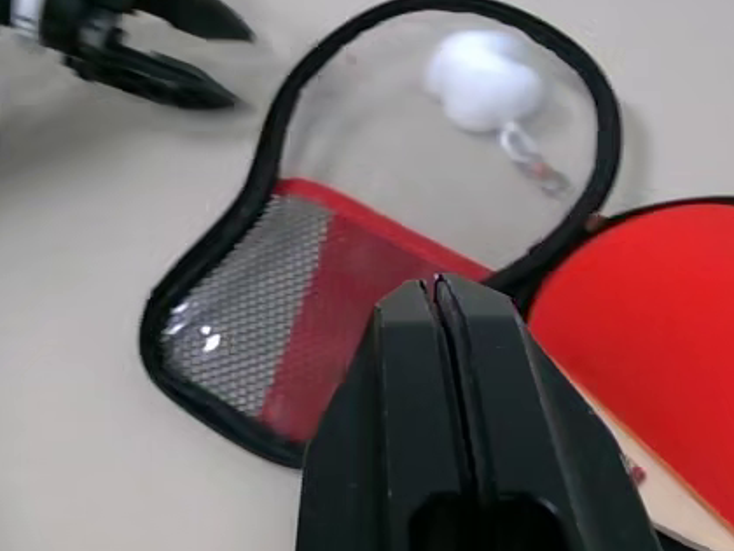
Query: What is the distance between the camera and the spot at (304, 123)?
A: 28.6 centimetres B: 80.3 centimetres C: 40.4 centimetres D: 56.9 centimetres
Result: C
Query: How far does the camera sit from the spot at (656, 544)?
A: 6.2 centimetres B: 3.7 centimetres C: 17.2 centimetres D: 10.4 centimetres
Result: A
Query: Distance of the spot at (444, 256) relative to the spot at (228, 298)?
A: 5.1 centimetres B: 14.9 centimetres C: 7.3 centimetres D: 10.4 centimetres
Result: D
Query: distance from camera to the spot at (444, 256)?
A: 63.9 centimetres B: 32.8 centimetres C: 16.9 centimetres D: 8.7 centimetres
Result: B
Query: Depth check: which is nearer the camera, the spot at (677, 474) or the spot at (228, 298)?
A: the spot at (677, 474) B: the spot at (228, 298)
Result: A
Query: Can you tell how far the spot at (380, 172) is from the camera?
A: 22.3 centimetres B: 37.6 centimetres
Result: B
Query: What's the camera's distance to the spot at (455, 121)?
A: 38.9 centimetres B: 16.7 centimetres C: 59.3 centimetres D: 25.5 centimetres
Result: A
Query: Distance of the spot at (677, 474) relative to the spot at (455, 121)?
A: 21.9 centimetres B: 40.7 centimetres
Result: A
